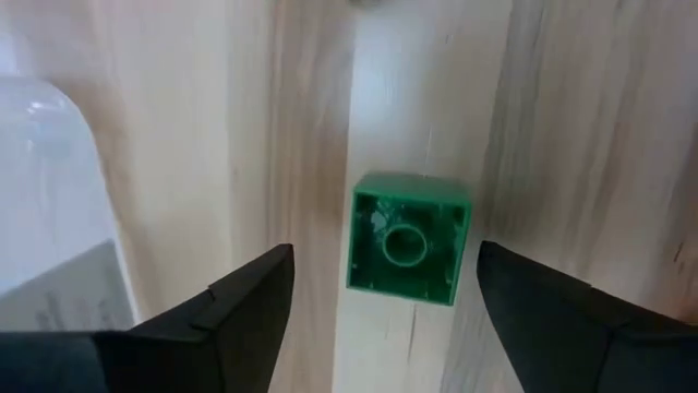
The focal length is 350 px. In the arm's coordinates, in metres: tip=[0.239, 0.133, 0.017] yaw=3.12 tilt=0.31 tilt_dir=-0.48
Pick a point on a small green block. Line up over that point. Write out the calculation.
Small green block: at (407, 237)
Going straight down, the gripper lands at: (384, 261)
Gap right in the picture ≈ 0.008 m
Gap up in the picture ≈ 0.010 m
Picture right, in the arm's axes = (cos(yaw), sin(yaw)) = (cos(3.12), sin(3.12)) = (-1.000, 0.022)
Picture up, in the arm's axes = (-sin(yaw), cos(yaw)) = (-0.022, -1.000)
Move = gap right · picture right + gap up · picture up = 0.008 · (-1.000, 0.022) + 0.010 · (-0.022, -1.000) = (-0.008, -0.010) m
New position = tip + move = (0.239, 0.133) + (-0.008, -0.010) = (0.231, 0.123) m
Distance to move = √((-0.008)² + (-0.010)²) = 0.013 m
Already lined up (within 0.02 m)? 0.013 < 0.02, so yes
